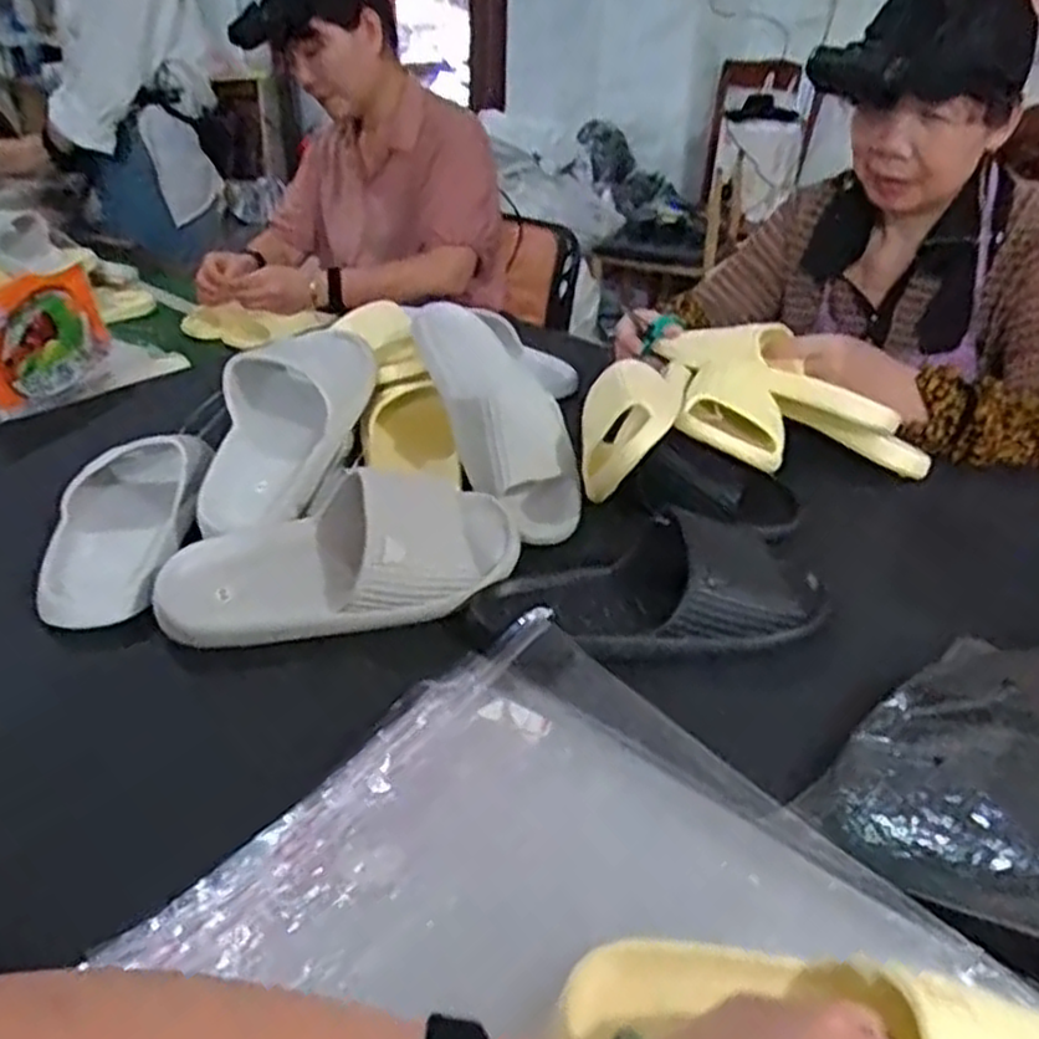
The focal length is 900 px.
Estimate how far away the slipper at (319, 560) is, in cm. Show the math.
Edge pixels: (153, 588), (518, 533)
Physical size across the line of sight ≈ 27.6 cm
Apparent size = √((518 - 153)² + (588 - 533)²) = 369 px
Distance = focal length × physical size / apparent size = 900 × 27.6 / 369 = 67.3 cm
